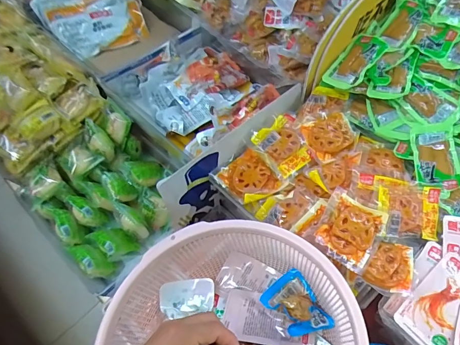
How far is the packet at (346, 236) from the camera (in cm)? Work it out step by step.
Edge pixels: (363, 204), (334, 258)
Real span ≈ 8.5 cm
Apparent span = √((363 − 334)² + (258 − 204)²) = 61 px
Focal length ≈ 340 px
Distance from the camera = focal length × real span ÷ apparent span = 340 × 8.5 ÷ 61 = 47.4 cm
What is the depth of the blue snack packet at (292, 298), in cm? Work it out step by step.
Edge pixels: (288, 270), (331, 329)
Real span ≈ 10.1 cm
Apparent span = √((331 − 288)² + (329 − 270)²) = 73 px
Distance from the camera = focal length × real span ÷ apparent span = 340 × 10.1 ÷ 73 = 47.0 cm
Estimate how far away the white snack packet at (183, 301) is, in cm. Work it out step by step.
Edge pixels: (159, 303), (214, 293)
Real span ≈ 8.3 cm
Apparent span = √((214 − 159)² + (303 − 293)²) = 56 px
Distance from the camera = focal length × real span ÷ apparent span = 340 × 8.3 ÷ 56 = 50.4 cm
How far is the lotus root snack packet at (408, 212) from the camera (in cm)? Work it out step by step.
Edge pixels: (378, 208), (439, 208)
Real span ≈ 8.7 cm
Apparent span = 439 − 378 = 61 px
Distance from the camera = focal length × real span ÷ apparent span = 340 × 8.7 ÷ 61 = 48.5 cm
